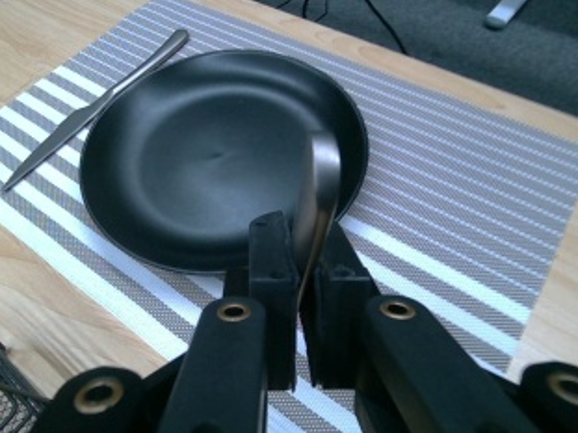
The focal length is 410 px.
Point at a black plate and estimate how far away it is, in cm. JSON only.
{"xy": [190, 160], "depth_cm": 31.4}
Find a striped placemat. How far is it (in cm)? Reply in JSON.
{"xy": [454, 222], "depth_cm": 27.9}
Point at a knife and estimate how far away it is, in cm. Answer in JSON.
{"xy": [78, 119], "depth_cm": 35.6}
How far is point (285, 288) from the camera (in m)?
0.076
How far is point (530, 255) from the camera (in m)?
0.262
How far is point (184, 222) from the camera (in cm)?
28.6
